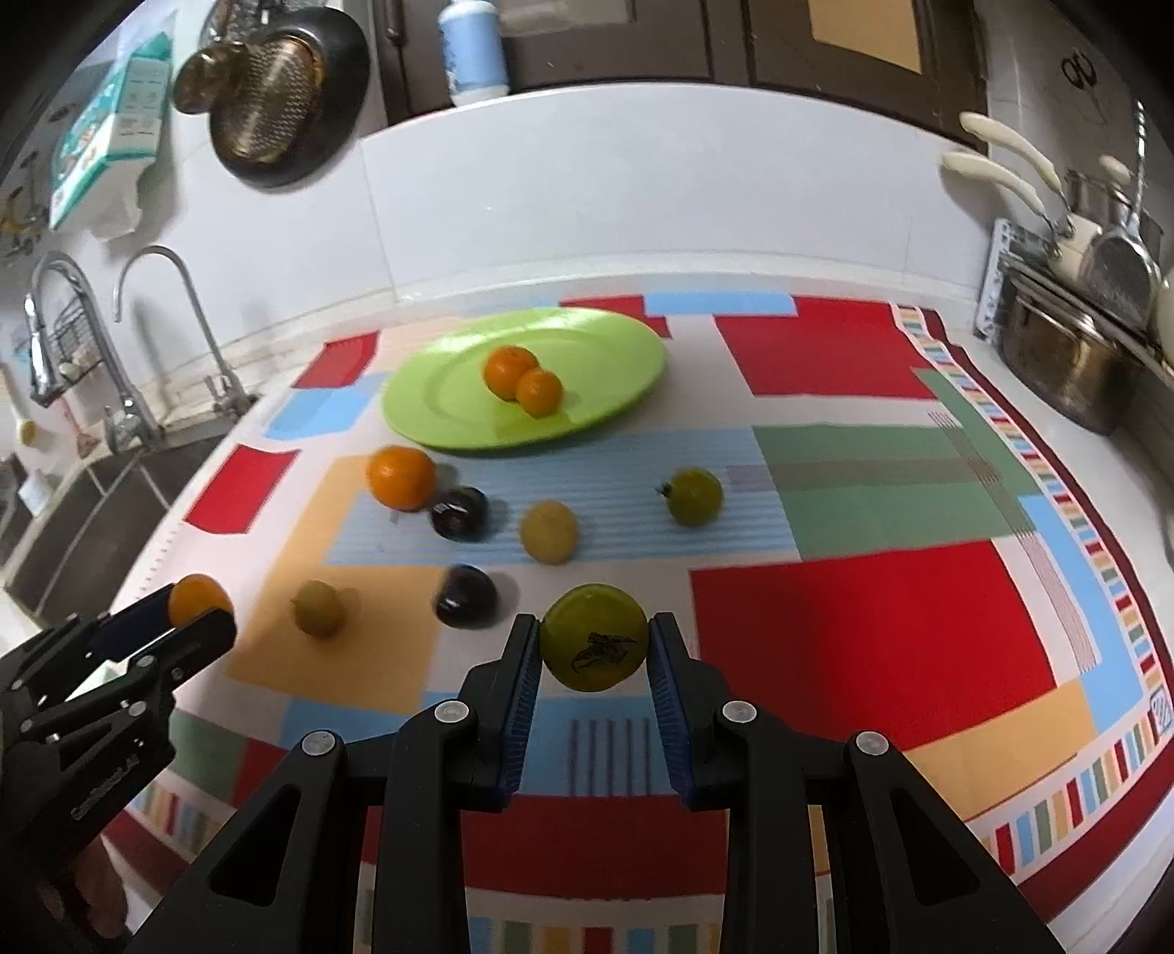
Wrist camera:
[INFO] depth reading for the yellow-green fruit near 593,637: 10.7 centimetres
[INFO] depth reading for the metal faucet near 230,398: 39.9 centimetres
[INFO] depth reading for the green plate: 33.6 centimetres
